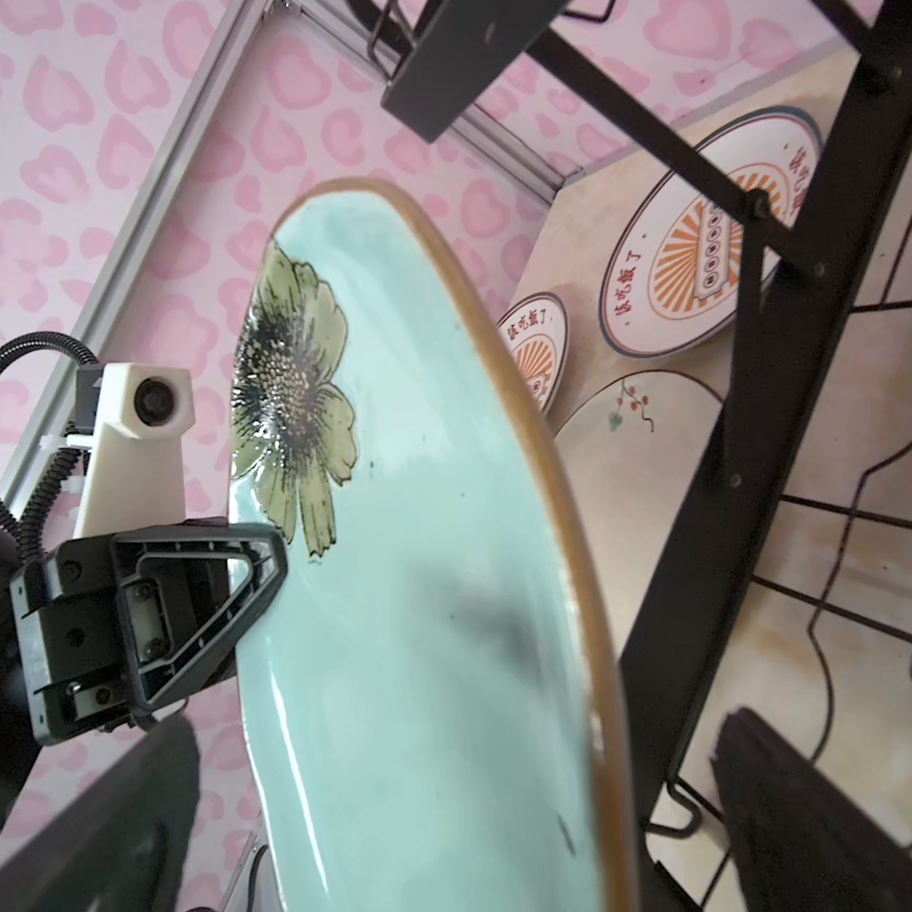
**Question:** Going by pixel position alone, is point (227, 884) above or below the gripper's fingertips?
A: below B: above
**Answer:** A

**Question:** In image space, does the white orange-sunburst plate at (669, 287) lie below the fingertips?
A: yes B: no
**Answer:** B

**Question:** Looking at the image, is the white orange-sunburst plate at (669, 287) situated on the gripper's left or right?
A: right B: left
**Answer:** A

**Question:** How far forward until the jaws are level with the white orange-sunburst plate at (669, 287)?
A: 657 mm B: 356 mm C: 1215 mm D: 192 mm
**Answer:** B

